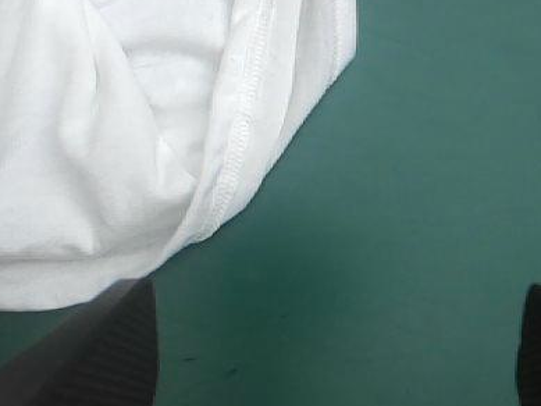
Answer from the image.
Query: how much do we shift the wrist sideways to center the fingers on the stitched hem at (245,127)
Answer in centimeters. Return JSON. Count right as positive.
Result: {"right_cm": -4.0}
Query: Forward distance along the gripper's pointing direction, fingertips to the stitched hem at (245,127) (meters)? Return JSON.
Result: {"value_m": 0.182}
